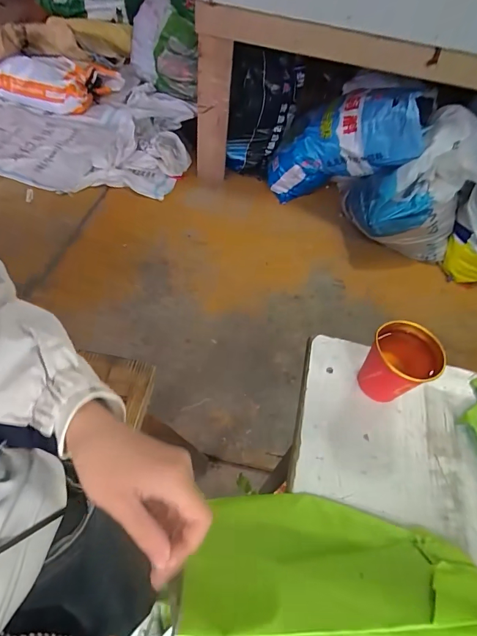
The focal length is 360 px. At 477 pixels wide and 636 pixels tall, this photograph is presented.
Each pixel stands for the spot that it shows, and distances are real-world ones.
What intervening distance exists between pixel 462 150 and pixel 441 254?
422 millimetres

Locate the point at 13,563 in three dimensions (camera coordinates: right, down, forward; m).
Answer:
(-0.187, 0.204, 0.300)

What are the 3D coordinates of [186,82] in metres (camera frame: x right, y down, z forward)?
(-0.315, -1.431, 2.201)

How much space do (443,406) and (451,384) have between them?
32 mm

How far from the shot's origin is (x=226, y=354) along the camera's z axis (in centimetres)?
131.0

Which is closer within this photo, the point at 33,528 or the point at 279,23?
the point at 33,528

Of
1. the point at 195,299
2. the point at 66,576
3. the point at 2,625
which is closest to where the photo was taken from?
the point at 2,625

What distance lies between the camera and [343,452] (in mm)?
402

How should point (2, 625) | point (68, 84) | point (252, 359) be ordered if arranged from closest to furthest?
point (2, 625) → point (252, 359) → point (68, 84)

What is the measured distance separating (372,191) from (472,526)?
1.311m

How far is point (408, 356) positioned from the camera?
0.413 metres

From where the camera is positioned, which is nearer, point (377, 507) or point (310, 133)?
point (377, 507)

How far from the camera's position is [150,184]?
179.6cm

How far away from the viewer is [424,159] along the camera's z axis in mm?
1359

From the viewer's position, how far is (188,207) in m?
1.774

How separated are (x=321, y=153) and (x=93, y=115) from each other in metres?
1.463

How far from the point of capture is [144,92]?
2.295m

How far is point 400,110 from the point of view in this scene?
1279 mm

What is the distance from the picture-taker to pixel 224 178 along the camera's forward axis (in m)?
1.885

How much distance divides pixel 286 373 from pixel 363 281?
0.579 metres

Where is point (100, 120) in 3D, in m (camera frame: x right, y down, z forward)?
(-0.804, -1.154, 2.109)

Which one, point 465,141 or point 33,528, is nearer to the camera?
point 33,528

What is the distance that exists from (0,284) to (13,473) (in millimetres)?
184
